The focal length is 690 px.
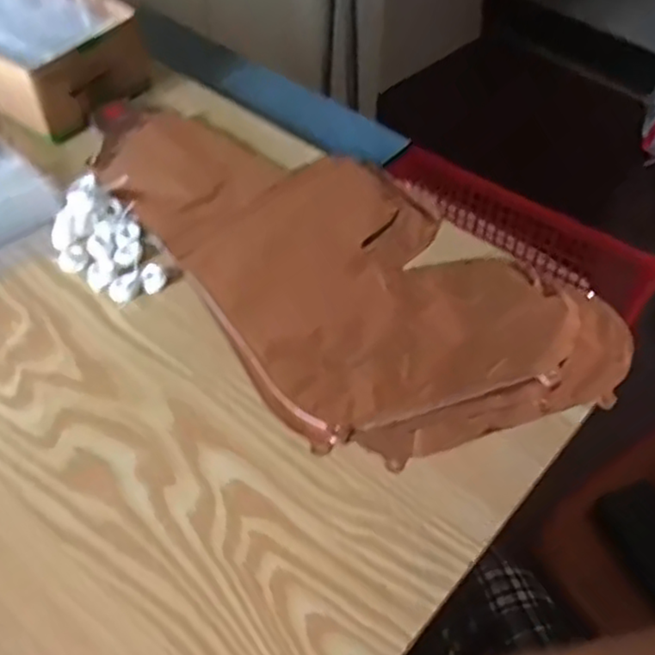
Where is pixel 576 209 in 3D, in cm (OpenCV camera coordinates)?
(78.2, -36.7, 218.2)

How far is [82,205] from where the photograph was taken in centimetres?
56.4

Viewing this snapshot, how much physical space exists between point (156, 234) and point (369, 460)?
257mm

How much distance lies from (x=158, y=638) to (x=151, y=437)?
0.129 metres

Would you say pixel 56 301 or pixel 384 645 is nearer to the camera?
pixel 384 645

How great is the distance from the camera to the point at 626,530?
715mm

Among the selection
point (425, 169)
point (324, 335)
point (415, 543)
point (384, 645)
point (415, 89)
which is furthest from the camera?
point (415, 89)

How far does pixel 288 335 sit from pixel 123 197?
0.655ft

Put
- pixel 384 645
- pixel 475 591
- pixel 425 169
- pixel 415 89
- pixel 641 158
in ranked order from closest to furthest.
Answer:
pixel 384 645
pixel 475 591
pixel 425 169
pixel 641 158
pixel 415 89

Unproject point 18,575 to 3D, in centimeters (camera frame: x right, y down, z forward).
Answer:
(-17.7, 14.2, 38.3)

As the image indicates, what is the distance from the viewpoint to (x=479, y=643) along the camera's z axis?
1.879 feet

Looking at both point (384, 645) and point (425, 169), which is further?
point (425, 169)

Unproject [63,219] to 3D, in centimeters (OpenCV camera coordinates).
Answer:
(-21.1, -8.6, 56.1)

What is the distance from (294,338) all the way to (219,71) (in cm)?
39.7

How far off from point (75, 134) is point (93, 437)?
0.331 meters

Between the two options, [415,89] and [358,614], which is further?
[415,89]

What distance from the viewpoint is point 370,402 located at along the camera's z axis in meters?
0.453

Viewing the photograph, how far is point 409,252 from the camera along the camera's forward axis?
549mm

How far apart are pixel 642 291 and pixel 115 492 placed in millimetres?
786

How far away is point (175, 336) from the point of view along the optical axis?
0.494m

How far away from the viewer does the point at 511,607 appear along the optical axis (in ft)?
1.940

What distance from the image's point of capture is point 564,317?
50.5 cm

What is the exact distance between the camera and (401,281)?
527 mm
